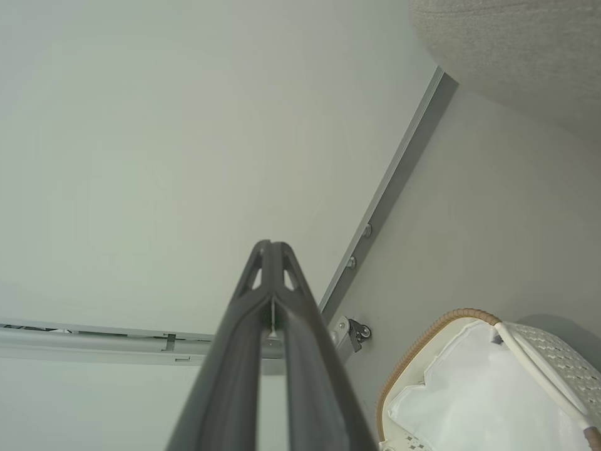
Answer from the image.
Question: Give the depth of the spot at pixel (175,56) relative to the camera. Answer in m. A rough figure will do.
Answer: 0.50 m.

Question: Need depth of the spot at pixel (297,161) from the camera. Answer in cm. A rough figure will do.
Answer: 66 cm.

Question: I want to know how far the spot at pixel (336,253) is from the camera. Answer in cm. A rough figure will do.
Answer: 82 cm.

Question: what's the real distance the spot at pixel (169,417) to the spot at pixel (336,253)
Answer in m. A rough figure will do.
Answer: 0.55 m.

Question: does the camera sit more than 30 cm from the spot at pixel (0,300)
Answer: Yes.

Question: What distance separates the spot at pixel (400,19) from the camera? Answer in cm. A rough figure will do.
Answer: 56 cm.

